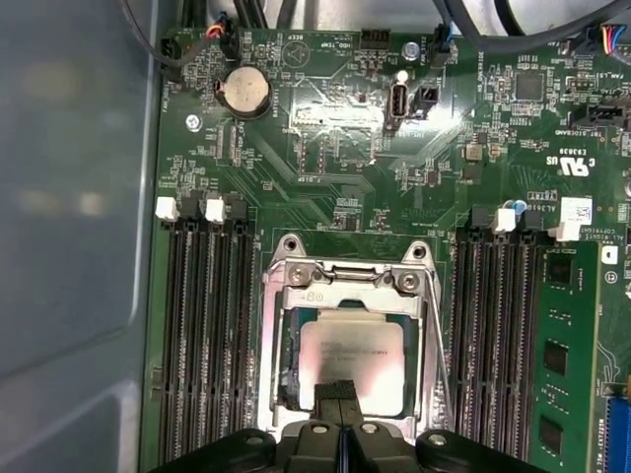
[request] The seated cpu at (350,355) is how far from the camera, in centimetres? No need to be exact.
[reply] 16 centimetres.
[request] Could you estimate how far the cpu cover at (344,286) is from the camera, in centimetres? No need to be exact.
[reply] 16 centimetres.
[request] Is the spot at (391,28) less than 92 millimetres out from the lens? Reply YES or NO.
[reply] NO.
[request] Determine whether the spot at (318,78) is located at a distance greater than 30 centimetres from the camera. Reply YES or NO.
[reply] NO.
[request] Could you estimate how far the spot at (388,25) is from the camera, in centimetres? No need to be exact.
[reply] 18 centimetres.
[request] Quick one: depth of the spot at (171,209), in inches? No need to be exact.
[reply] 6 inches.
